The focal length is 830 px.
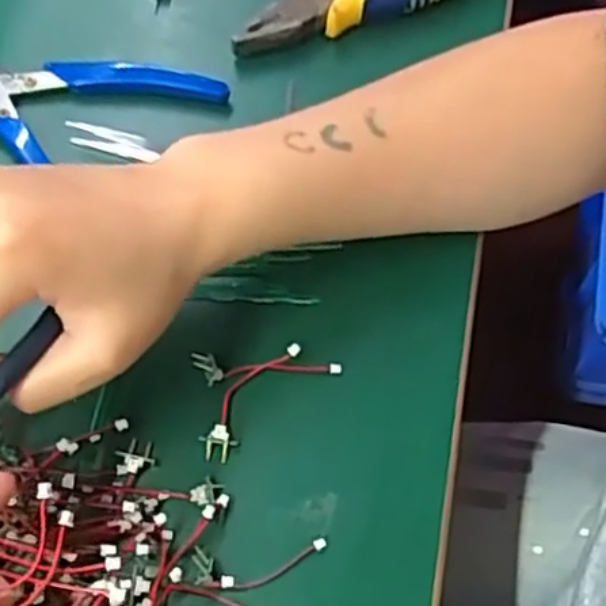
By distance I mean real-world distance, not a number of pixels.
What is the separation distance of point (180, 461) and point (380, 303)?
11.7cm

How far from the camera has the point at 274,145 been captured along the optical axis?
341 millimetres

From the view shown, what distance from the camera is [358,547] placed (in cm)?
33.5

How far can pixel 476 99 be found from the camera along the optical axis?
36.5 cm

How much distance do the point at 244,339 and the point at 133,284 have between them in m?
0.092

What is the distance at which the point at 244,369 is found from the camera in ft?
1.206

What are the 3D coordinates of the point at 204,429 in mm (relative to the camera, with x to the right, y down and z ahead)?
(-43, 55, 356)

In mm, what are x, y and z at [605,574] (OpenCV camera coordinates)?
(161, 144, 428)

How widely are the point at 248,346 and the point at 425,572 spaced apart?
12.6cm

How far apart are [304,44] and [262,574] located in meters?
0.264

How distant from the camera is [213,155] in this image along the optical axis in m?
0.337

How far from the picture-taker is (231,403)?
14.23 inches

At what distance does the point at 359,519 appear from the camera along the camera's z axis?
13.41 inches

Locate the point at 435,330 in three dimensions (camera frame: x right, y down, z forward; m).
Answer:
(0.059, 0.014, 0.382)

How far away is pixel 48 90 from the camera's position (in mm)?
428

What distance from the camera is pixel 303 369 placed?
36.8 centimetres

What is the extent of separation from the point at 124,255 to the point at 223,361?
93mm

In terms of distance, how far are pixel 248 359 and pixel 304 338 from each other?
27mm
